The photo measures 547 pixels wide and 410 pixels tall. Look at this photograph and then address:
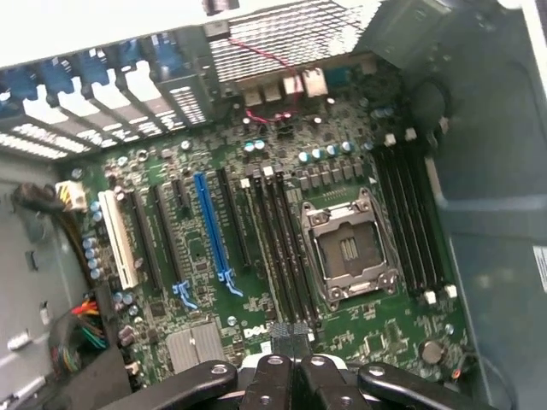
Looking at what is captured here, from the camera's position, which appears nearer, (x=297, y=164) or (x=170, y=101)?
(x=170, y=101)

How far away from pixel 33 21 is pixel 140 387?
290mm

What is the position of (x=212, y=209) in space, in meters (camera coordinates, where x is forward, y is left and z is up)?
(0.307, 0.055, -0.001)

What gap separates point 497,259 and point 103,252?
33.2cm

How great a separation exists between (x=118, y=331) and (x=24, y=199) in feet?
0.448

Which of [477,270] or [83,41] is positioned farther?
[477,270]

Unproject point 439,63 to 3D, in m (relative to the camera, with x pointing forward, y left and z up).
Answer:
(0.262, -0.131, 0.114)

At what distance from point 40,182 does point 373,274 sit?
30.1 cm

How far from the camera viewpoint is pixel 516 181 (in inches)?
8.79

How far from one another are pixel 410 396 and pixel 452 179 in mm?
252

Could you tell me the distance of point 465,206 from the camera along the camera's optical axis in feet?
0.931

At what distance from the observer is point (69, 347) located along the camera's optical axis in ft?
0.779

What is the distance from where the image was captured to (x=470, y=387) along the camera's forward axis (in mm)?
335

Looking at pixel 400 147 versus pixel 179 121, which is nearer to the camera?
pixel 179 121

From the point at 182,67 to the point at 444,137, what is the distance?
8.68 inches

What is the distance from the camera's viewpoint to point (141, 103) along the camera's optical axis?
0.230 m

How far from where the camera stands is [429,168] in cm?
32.2

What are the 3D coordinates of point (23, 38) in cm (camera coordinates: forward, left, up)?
(15.6, 11.7, 8.0)

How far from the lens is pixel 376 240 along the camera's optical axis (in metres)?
0.318

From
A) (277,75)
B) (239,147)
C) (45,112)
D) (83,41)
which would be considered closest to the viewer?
(83,41)

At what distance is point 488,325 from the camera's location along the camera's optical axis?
29.2 cm

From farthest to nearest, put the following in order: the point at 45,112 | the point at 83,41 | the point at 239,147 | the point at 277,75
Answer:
the point at 239,147
the point at 277,75
the point at 45,112
the point at 83,41

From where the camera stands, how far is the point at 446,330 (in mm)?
321
